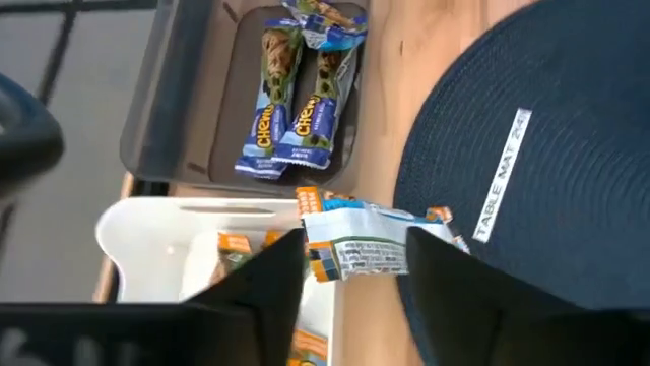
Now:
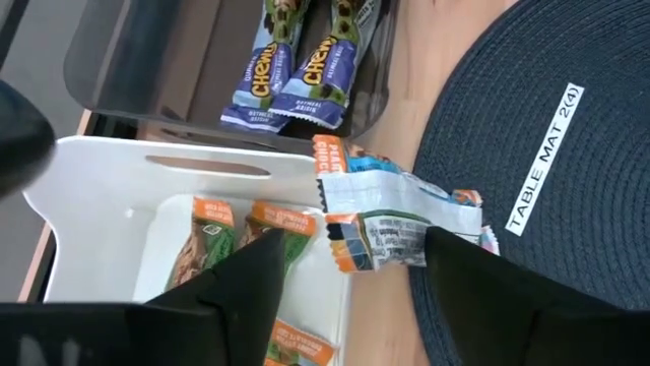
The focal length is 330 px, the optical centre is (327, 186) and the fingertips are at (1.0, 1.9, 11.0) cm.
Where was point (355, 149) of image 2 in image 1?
[327, 194]
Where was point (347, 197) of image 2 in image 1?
[323, 229]
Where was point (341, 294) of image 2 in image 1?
[330, 298]
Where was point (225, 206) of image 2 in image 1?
[243, 239]
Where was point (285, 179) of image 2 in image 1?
[285, 215]
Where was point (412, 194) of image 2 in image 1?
[374, 222]
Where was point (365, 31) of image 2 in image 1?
[345, 83]
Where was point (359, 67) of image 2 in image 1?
[341, 115]
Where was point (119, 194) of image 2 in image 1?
[162, 236]
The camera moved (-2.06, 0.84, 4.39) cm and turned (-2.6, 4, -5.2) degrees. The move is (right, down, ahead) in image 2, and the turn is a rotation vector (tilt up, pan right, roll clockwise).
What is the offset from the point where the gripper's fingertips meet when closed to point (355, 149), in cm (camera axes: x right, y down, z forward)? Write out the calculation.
In image 1: (327, 194)
Lens distortion: small
Corrected for the turn = (327, 194) rotated by (2.6, -4, 5.2) degrees = (304, 178)
Shift in x = 304 − 355 = -51 px
Pixels from centre = 304 − 327 = -23 px
Depth = (focal length × move right − pixels from centre × move ahead) ÷ shift = (330 × (-2.06) − (-23) × 4.39) ÷ (-51) = (-679.8 − (-100.97)) ÷ (-51) = -578.83 ÷ (-51) = 11.3 cm
Right of the camera = (x − centre x) × depth ÷ focal length = (355 − 327) × 11.3 ÷ 330 = 1.0 cm
Down from the camera = (y − centre y) × depth ÷ focal length = (149 − 186) × 11.3 ÷ 330 = -1.3 cm
From the fingertips = (right, down, depth) − fingertips = (1.0, -1.3, 11.3) − (1.0, 1.9, 11.0) = (0.0, -3.2, 0.3) cm
Between the fingers? no
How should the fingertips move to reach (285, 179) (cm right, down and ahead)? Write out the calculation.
In image 1: (285, 215)
Lens distortion: small
Corrected for the turn = (285, 215) rotated by (2.6, -4, 5.2) degrees = (260, 195)
Shift in x = 260 − 285 = -25 px
Pixels from centre = 260 − 327 = -67 px
Depth = (focal length × move right − pixels from centre × move ahead) ÷ shift = (330 × (-2.06) − (-67) × 4.39) ÷ (-25) = (-679.8 − (-294.13)) ÷ (-25) = -385.67 ÷ (-25) = 15.4 cm
Right of the camera = (x − centre x) × depth ÷ focal length = (285 − 327) × 15.4 ÷ 330 = -2.0 cm
Down from the camera = (y − centre y) × depth ÷ focal length = (179 − 186) × 15.4 ÷ 330 = -0.3 cm
From the fingertips = (right, down, depth) − fingertips = (-2.0, -0.3, 15.4) − (1.0, 1.9, 11.0) = (-3.0, -2.2, 4.4) cm
Between the fingers? no
